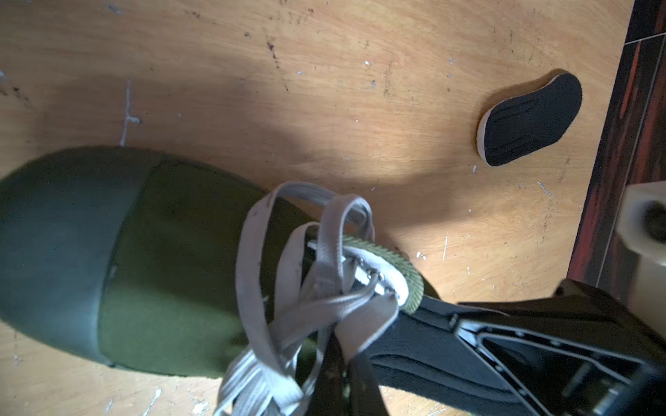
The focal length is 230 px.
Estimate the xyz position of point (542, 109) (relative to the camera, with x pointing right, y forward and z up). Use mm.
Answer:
(250, 287, 116)

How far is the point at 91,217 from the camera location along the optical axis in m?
0.10

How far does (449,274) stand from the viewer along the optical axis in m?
0.28

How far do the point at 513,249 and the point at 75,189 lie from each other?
455 millimetres

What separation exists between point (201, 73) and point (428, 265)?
0.839 ft

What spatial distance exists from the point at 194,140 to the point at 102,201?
52 mm

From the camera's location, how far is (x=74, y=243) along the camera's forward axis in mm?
93

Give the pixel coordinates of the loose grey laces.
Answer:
(317,288)

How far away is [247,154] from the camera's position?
5.85 inches

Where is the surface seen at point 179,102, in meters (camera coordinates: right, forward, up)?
(-0.087, 0.127, 0.055)

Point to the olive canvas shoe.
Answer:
(162, 260)

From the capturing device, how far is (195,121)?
0.433ft

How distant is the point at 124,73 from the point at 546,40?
0.41 meters

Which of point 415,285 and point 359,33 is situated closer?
point 415,285

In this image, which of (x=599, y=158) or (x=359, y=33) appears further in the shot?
(x=599, y=158)

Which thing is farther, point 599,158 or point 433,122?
point 599,158

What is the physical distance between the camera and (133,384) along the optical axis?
0.475 ft

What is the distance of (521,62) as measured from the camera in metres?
0.27

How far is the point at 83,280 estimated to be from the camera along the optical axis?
0.304 feet
